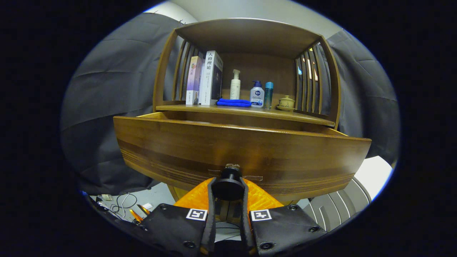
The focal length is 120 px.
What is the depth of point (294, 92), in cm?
50.8
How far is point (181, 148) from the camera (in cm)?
14.3
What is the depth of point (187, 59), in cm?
36.8
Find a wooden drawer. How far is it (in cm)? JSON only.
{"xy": [300, 159], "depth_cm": 13.2}
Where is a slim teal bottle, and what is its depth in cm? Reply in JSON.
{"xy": [269, 86], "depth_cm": 44.1}
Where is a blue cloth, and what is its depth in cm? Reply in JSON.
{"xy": [238, 102], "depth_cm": 42.4}
